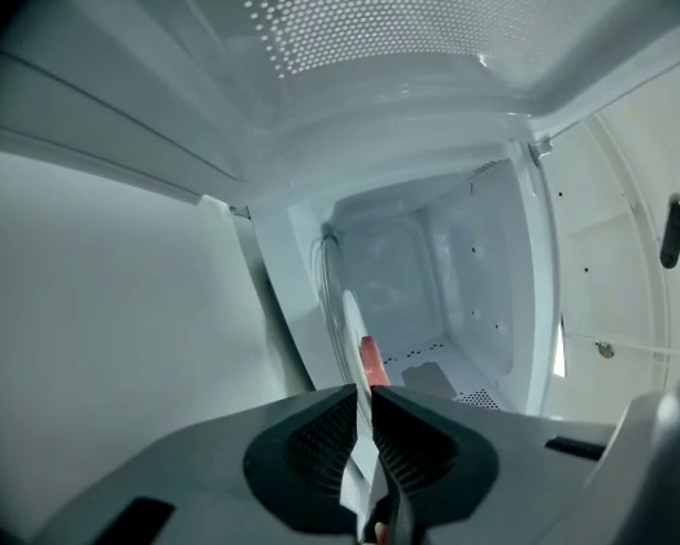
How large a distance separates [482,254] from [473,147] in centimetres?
15.1

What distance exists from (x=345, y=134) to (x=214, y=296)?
11.1 cm

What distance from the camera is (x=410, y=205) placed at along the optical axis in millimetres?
301

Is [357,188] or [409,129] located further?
[357,188]

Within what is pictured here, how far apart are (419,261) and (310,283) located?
0.287m

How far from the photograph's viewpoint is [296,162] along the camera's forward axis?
0.087 m

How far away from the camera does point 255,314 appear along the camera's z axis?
0.143 metres

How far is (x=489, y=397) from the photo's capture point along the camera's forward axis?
179 mm

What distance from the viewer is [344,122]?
70 mm

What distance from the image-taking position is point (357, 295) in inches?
15.01

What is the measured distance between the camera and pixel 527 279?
0.120 metres

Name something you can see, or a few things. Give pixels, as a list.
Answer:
- plate (353, 330)
- red food (375, 363)

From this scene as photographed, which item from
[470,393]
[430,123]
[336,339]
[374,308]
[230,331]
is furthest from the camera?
[374,308]

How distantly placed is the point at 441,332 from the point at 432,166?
35.3 cm

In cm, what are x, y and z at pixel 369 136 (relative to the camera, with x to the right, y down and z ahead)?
(1.2, -6.3, 8.0)

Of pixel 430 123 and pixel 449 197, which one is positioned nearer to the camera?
pixel 430 123

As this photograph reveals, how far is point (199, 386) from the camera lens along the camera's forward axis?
0.076 m

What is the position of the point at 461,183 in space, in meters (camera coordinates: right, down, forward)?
(0.128, -0.099, 0.177)
